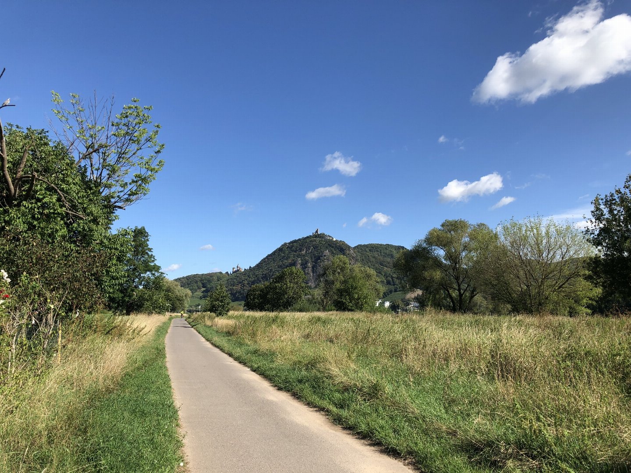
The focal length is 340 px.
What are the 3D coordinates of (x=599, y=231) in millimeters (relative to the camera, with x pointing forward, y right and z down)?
(21172, 17829, -289)

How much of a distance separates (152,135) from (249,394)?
1433 centimetres

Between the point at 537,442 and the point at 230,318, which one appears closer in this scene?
the point at 537,442

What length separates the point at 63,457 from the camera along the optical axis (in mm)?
3895

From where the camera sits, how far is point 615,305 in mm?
11695

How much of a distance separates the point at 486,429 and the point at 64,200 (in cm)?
1342

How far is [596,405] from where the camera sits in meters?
4.88

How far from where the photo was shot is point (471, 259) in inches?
1478

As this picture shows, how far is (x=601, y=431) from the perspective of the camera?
4285 mm

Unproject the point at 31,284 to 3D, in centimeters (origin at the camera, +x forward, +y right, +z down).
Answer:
(760, -640, 108)

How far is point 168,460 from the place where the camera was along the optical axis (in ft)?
13.7

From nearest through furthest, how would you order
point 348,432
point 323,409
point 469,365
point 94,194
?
point 348,432 < point 323,409 < point 469,365 < point 94,194

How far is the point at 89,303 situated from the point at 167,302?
153ft

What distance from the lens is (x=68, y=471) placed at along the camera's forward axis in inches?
140

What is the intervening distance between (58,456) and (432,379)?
6817 millimetres

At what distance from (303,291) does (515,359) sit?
233ft

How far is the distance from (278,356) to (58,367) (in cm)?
644

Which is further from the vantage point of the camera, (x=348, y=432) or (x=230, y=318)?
(x=230, y=318)

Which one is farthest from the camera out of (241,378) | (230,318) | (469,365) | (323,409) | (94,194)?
(230,318)

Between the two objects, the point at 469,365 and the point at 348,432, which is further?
the point at 469,365

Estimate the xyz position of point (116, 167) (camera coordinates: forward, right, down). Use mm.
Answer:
(15836, -9361, -3264)

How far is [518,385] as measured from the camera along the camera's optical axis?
6.55 m

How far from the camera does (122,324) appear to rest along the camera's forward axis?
16.0m
